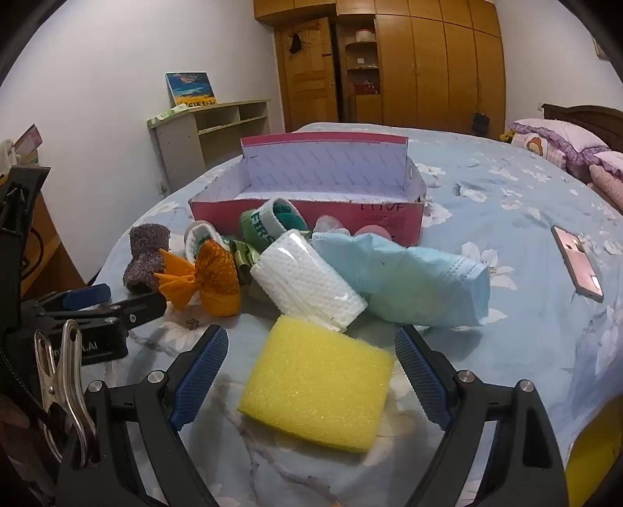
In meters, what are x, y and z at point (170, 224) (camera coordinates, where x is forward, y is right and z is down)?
(0.328, -0.221, -0.060)

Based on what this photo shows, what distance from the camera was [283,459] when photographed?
91 millimetres

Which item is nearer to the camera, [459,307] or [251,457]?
[251,457]

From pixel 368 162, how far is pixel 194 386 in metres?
0.362

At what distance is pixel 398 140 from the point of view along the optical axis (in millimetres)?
304

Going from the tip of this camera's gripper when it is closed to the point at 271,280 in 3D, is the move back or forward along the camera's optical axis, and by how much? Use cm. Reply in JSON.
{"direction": "forward", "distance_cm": 2.8}

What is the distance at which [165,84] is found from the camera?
1121mm

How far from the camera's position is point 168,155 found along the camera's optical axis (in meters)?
1.288

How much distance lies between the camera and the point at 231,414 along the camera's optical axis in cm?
11.3

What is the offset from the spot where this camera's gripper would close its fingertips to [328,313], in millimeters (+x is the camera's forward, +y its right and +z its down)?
(15, 9, -5)

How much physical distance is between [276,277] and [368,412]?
0.101 m

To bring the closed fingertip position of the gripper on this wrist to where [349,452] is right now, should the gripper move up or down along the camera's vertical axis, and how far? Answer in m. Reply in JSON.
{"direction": "down", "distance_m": 0.060}

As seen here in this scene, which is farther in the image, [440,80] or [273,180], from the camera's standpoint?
[440,80]

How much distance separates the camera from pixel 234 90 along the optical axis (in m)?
1.943

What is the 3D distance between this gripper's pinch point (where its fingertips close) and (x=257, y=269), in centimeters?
5.7

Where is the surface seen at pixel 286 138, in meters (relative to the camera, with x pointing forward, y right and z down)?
(0.345, -0.039, -0.196)

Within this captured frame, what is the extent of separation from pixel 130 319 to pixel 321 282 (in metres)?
0.121

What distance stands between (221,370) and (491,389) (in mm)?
146

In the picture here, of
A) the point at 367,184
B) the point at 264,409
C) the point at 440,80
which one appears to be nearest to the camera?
the point at 264,409

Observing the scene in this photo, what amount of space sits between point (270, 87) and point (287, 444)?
3545 millimetres

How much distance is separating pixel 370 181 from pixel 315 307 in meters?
0.286

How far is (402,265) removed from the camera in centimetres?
13.2

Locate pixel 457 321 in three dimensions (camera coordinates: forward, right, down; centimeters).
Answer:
(12.7, 9.1, 3.7)

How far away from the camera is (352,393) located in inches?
3.76

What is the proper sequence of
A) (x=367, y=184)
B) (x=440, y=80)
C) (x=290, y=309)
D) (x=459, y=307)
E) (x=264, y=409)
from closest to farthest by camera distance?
(x=264, y=409) < (x=459, y=307) < (x=290, y=309) < (x=367, y=184) < (x=440, y=80)

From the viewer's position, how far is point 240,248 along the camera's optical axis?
7.37 inches

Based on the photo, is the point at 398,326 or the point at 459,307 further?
the point at 398,326
